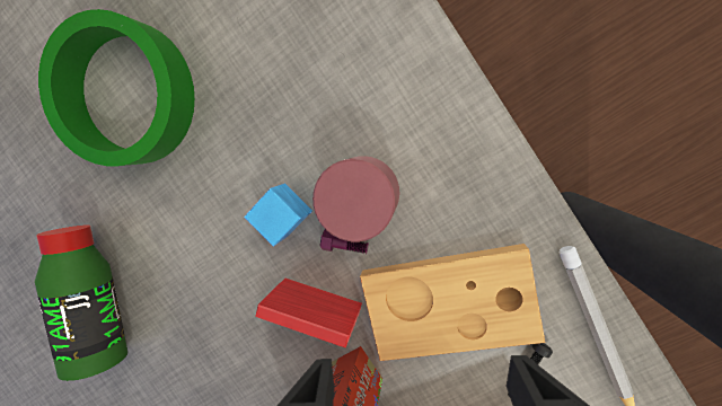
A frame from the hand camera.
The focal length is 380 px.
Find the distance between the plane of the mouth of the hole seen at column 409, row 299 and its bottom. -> 0.4 cm
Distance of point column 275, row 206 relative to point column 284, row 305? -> 5.9 cm
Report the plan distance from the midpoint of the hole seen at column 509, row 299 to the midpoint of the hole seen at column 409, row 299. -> 6.0 cm
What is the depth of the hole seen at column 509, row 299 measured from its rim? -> 1.1 cm
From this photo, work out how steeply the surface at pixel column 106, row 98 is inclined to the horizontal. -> 0°
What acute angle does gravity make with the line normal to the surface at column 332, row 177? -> 0°
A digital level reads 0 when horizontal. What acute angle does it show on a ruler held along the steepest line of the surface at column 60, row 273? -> 36°
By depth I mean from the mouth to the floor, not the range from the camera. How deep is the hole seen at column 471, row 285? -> 0.5 cm
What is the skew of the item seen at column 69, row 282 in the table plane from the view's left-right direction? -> 84°
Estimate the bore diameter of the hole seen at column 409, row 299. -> 3.0 cm
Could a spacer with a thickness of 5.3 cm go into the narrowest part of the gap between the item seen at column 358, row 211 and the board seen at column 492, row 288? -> No
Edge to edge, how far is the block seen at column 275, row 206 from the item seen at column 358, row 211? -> 1.4 cm
